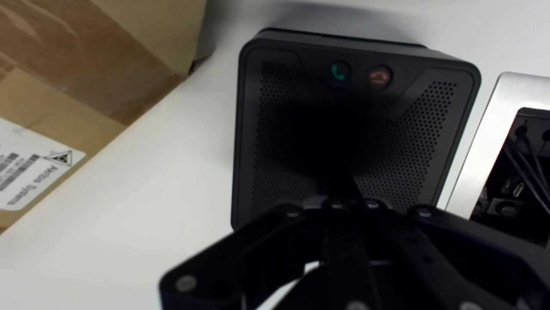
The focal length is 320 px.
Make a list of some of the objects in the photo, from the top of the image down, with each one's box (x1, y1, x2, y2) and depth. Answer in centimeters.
- brown cardboard box: [0, 0, 206, 233]; 15.4 cm
- silver metal frame: [446, 72, 550, 218]; 22.7 cm

